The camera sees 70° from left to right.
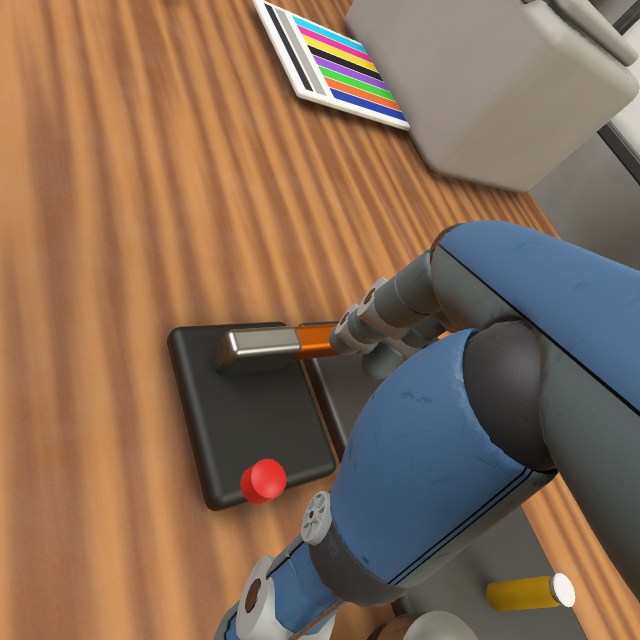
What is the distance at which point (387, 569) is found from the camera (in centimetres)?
12.9

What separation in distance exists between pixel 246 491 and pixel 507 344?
9.51 inches

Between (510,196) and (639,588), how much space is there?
49.49 inches

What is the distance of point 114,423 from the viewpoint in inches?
15.73

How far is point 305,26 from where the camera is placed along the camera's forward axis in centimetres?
100.1

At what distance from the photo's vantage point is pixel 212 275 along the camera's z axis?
54.2 centimetres

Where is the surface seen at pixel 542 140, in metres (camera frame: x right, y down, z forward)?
(0.494, -0.399, 1.012)

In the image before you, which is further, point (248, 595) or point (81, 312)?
point (81, 312)

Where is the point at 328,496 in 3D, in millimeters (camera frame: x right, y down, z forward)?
(3, 57, 147)

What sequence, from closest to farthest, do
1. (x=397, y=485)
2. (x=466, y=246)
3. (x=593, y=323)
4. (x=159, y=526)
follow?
(x=593, y=323), (x=397, y=485), (x=466, y=246), (x=159, y=526)

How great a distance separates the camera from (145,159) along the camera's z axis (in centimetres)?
58.3

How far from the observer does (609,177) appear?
299.8 centimetres

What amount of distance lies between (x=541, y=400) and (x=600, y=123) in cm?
119.6

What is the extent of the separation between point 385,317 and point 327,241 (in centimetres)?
46.1

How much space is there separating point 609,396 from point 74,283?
47.1 cm

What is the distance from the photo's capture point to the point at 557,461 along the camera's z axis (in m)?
0.10

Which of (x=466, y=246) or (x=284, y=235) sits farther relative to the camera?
(x=284, y=235)

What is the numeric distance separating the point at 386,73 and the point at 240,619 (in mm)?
1140

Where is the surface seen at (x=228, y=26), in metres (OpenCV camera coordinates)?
(-0.176, -0.566, 0.879)

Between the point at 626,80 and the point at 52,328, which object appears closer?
the point at 52,328

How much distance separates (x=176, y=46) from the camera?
2.466 feet

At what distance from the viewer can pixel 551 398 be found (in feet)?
0.31

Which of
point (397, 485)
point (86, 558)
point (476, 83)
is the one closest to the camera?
point (397, 485)
